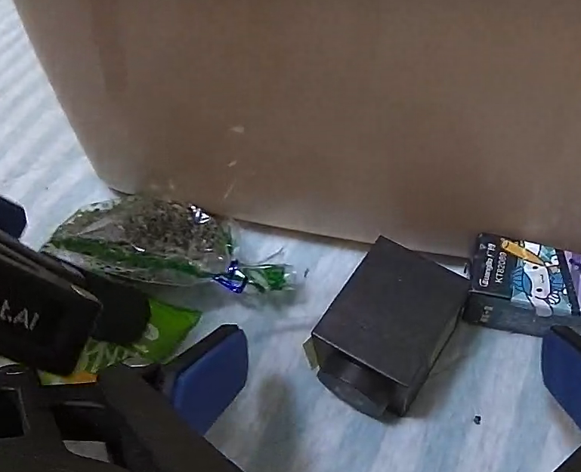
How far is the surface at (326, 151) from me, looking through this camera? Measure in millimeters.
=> 177 millimeters
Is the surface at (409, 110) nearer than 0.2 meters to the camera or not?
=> yep
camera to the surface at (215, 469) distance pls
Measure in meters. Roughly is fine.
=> 0.07 meters
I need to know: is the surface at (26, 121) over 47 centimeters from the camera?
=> nope
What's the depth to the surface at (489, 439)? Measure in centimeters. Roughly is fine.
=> 16 centimeters
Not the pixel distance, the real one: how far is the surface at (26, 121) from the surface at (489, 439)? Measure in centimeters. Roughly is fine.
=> 29 centimeters
